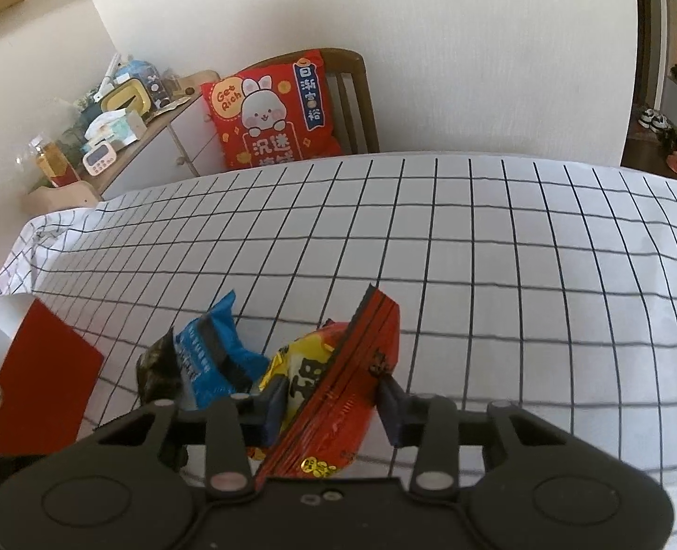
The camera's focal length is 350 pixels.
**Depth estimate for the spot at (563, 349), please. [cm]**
20.3 centimetres

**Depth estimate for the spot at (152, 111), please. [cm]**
84.8 centimetres

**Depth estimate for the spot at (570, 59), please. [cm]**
66.1 centimetres

